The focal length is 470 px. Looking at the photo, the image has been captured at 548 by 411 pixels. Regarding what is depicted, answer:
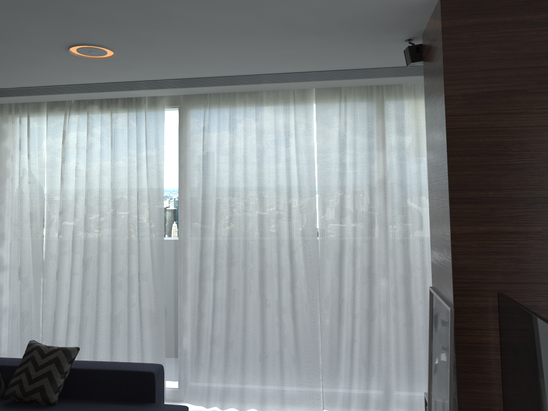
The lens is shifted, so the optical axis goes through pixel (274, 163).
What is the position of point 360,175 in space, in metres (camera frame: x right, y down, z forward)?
(0.69, 0.10, 3.77)

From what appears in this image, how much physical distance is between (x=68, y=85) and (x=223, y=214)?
1.55m

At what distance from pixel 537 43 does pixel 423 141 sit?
1.74 metres

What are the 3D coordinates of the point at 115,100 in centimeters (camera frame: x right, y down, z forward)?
(-139, -55, 414)

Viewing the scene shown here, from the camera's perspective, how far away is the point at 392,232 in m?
3.70

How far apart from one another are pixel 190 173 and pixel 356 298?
167cm

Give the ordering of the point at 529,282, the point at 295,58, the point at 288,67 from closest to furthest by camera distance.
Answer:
the point at 529,282, the point at 295,58, the point at 288,67

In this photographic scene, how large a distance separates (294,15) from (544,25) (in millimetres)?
1090

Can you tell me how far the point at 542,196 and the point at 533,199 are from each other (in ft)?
0.13

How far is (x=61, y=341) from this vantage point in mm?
4069

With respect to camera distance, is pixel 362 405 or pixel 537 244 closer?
pixel 537 244

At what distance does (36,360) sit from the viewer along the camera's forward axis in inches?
130

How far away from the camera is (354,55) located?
2927mm

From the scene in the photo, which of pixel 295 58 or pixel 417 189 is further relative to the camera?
pixel 417 189

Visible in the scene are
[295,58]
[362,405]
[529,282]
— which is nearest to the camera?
[529,282]

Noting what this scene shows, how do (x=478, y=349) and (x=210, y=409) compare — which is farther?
(x=210, y=409)

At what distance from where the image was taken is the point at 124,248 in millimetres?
4072

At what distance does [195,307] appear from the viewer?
3.88 metres

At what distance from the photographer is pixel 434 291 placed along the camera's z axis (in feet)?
7.66

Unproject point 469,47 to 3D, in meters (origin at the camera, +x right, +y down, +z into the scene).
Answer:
(0.84, -0.50, 2.05)

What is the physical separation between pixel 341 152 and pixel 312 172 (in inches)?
11.0

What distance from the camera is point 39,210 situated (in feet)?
13.7

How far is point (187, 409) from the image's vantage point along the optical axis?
3133 mm
